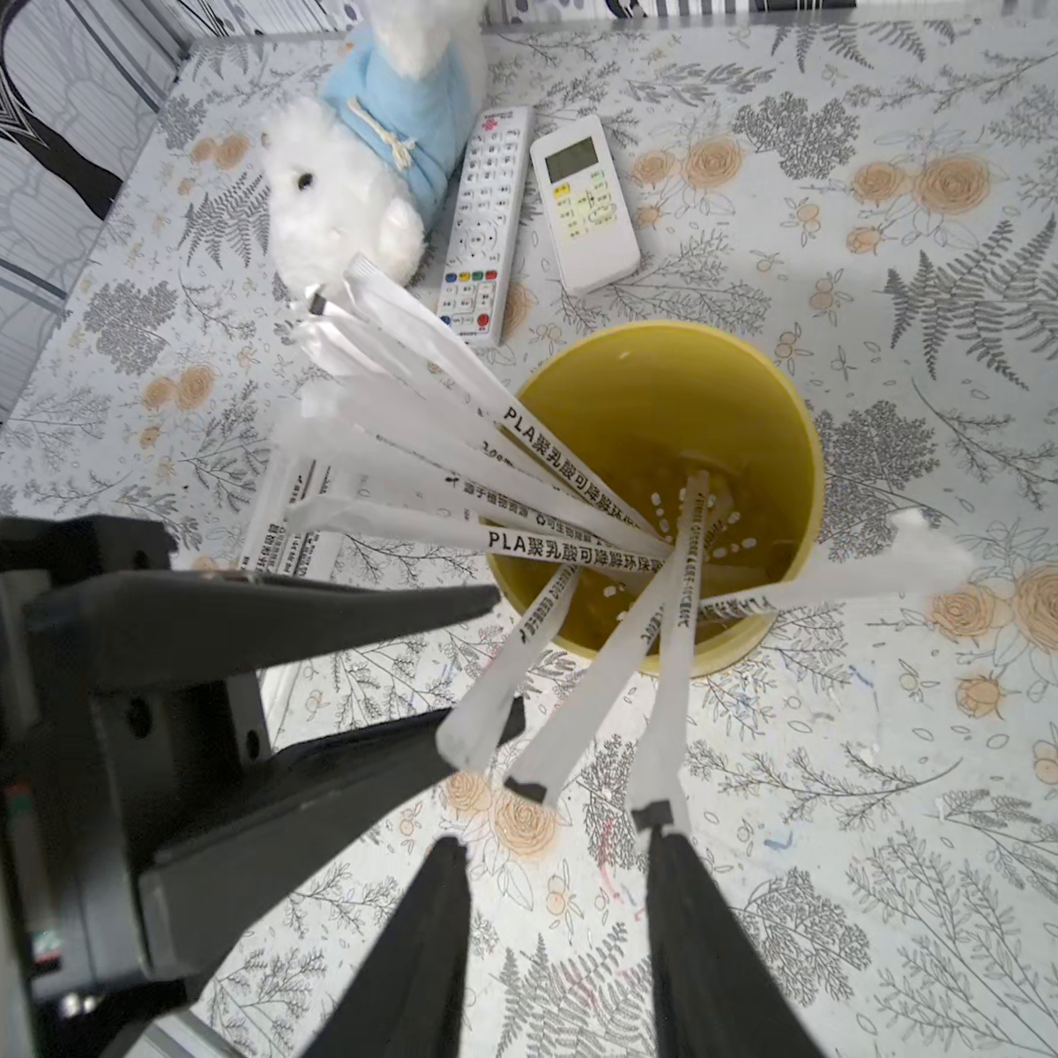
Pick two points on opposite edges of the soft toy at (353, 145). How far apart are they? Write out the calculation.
Physical size ≈ 13.2 cm
Edges: (264, 145), (465, 145)
Apparent size = 465 - 264 = 201 px
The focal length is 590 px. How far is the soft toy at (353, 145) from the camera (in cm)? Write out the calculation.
Depth = focal length * physical size / apparent size = 590 * 13.2 / 201 = 38.7 cm
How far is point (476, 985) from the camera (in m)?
0.317
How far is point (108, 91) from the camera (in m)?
0.643
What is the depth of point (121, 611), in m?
0.107
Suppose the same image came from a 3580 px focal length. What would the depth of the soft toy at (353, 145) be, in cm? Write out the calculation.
Depth = focal length * physical size / apparent size = 3580 * 13.2 / 201 = 235.1 cm
